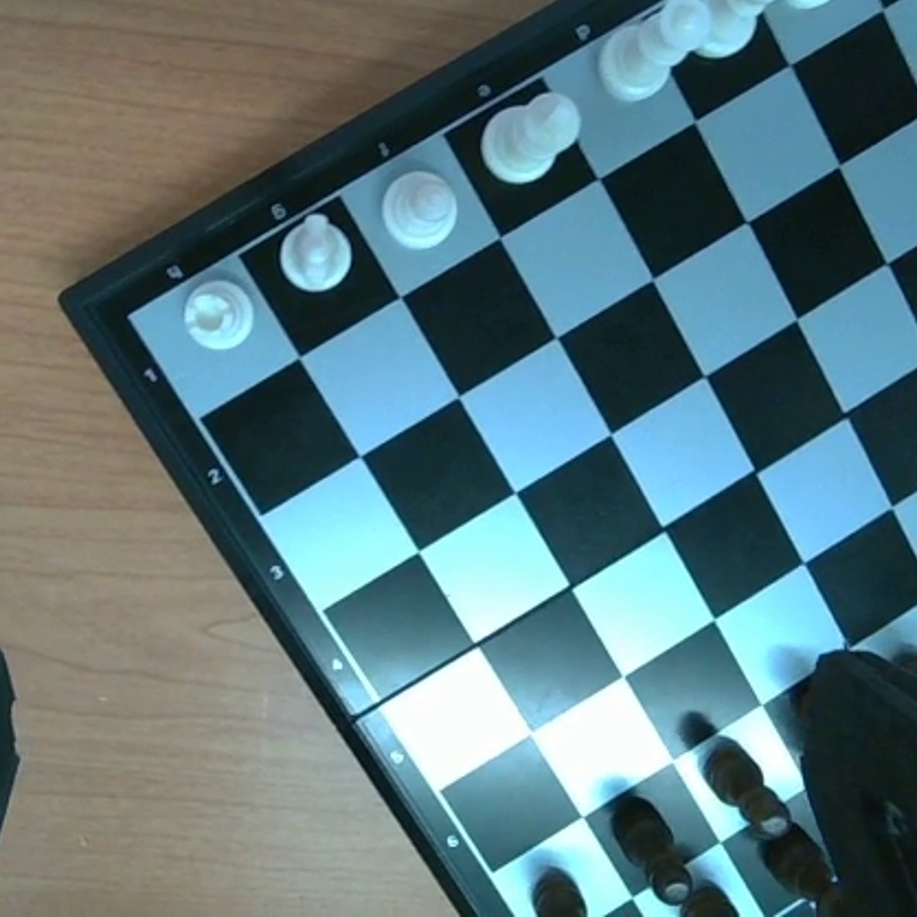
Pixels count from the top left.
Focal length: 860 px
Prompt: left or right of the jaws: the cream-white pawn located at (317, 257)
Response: left

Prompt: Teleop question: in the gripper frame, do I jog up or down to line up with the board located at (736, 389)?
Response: down

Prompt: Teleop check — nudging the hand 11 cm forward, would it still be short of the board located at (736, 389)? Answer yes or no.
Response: yes

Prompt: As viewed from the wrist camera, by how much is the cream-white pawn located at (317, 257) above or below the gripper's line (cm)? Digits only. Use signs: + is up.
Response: +1.3

